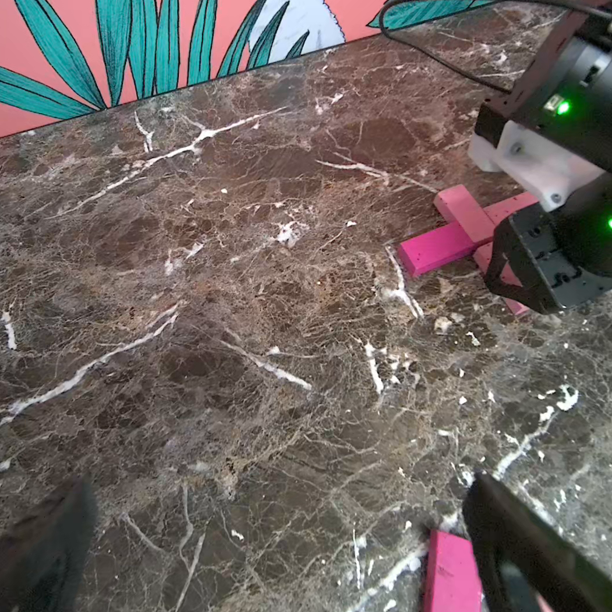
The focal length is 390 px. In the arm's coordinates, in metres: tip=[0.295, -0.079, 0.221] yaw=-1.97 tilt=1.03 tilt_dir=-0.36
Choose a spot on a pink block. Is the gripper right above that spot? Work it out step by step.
Pink block: at (452, 593)
Spot straight below the gripper: (294, 520)
Offset right in the picture ≈ 0.095 m
Offset up in the picture ≈ -0.036 m
Picture right, in the arm's axes = (cos(yaw), sin(yaw)) = (cos(-1.97), sin(-1.97)) = (-0.389, -0.921)
Picture up, in the arm's axes = (-sin(yaw), cos(yaw)) = (0.921, -0.389)
Move = offset right * picture right + offset up * picture up = 0.095 * (-0.389, -0.921) + (-0.036) * (0.921, -0.389) = (-0.070, -0.073) m
Goal = tip + move = (0.295, -0.079) + (-0.070, -0.073) = (0.225, -0.152) m
Length of the move = sqrt((-0.070)^2 + (-0.073)^2) = 0.101 m
Lined up (within 0.02 m)? 0.101 >= 0.02, so no
